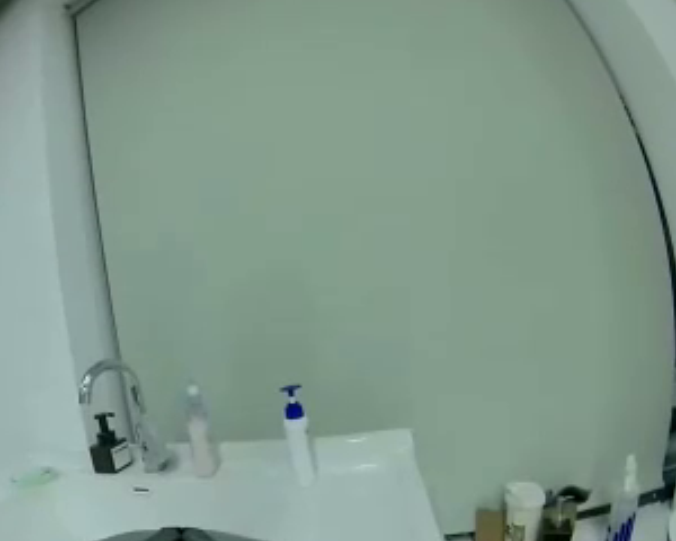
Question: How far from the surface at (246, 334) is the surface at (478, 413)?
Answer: 0.590 m.

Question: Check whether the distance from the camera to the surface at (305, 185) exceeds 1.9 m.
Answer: No.

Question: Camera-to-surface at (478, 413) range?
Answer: 0.789 m.

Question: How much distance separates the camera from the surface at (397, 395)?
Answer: 0.801 m.

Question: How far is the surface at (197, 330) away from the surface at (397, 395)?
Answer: 0.533 m.

